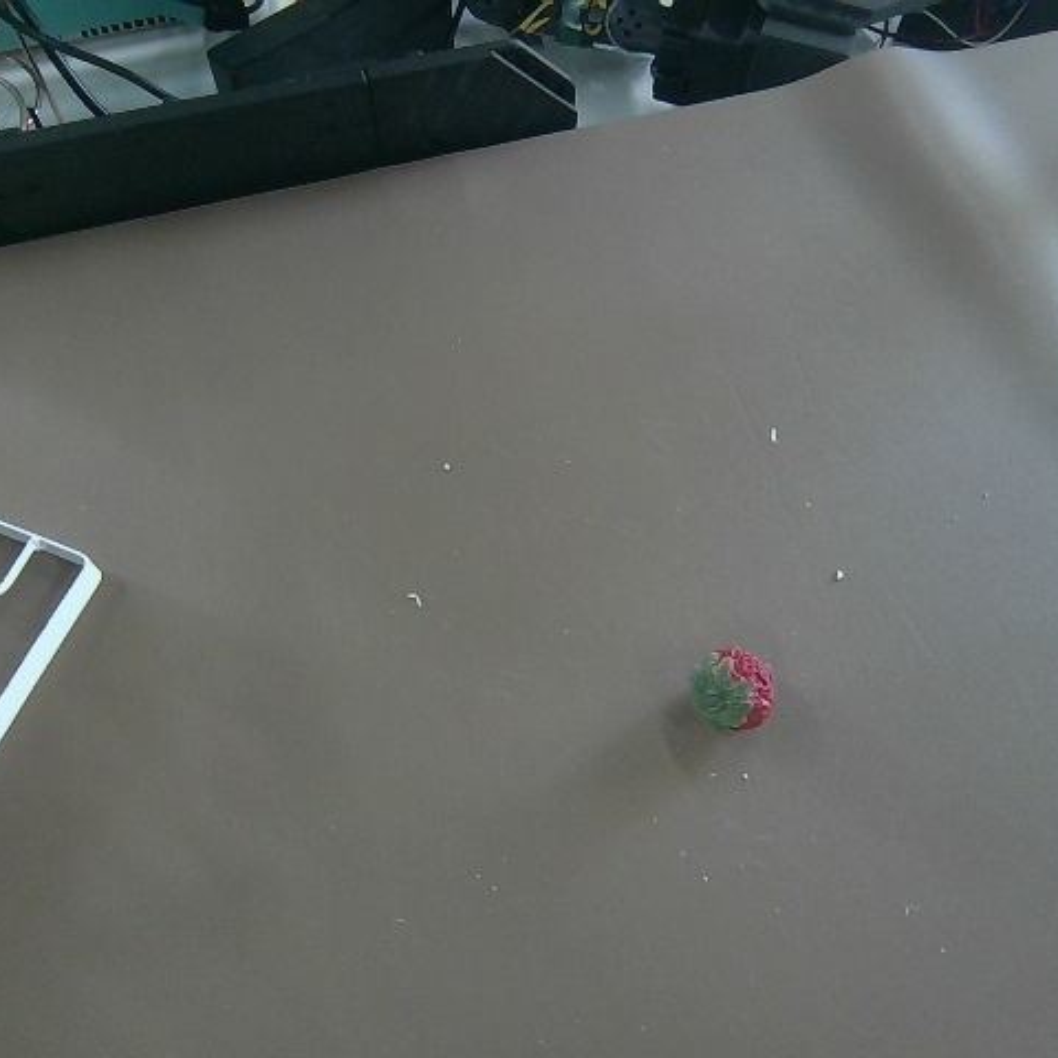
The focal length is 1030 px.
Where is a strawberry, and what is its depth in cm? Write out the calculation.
Pixel: (732, 684)
Edges: (693, 689), (772, 689)
Apparent size = 772 - 693 = 79 px
Real size: about 2.9 cm
Distance = focal length * real size / apparent size = 1030 * 2.9 / 79 = 37.8 cm
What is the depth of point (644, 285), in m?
0.494
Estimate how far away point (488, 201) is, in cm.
51.3
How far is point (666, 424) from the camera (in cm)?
46.0
